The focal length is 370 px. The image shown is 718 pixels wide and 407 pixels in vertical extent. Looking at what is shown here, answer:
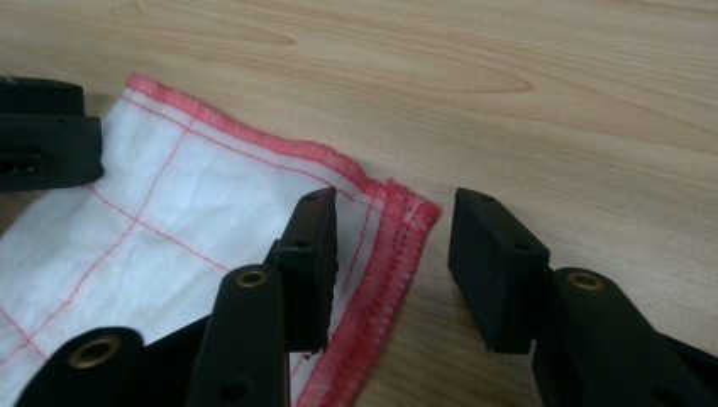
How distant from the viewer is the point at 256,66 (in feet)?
0.518

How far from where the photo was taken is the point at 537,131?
0.403 feet

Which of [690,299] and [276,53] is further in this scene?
[276,53]

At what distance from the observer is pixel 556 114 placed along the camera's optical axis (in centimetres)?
12.4

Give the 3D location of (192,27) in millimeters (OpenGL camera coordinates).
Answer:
(-80, 84, -176)

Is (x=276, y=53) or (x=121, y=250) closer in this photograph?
(x=121, y=250)

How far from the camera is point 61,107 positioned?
14.9 cm

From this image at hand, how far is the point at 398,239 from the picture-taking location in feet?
0.379

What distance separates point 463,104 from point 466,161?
0.024m

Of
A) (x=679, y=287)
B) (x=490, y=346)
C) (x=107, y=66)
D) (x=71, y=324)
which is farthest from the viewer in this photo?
(x=107, y=66)

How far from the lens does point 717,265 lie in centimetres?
9.8

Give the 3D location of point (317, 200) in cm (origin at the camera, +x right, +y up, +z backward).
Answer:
(-1.0, 0.1, -9.0)

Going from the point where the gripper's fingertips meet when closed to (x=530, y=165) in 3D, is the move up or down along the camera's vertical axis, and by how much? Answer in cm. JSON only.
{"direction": "up", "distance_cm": 1.9}

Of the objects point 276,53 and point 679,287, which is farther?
point 276,53

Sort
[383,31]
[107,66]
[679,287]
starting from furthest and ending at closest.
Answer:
[107,66] → [383,31] → [679,287]

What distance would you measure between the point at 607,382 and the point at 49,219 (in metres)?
0.181

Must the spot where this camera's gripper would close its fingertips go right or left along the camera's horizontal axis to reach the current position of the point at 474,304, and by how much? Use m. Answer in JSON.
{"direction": "right", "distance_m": 0.017}

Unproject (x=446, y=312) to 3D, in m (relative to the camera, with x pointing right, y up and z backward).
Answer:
(0.025, -0.031, -0.105)

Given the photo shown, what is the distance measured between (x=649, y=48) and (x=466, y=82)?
6.3cm

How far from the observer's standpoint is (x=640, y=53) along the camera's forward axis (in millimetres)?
128

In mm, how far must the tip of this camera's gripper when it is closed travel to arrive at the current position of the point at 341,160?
31

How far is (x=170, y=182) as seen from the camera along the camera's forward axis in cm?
13.8

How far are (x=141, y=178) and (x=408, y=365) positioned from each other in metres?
0.118

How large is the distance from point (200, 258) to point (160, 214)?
0.027 meters

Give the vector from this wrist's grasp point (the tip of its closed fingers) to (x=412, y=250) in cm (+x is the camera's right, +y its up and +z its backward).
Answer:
(0.8, -0.8, -0.1)

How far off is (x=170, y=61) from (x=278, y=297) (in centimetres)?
15.2

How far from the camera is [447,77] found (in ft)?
0.453
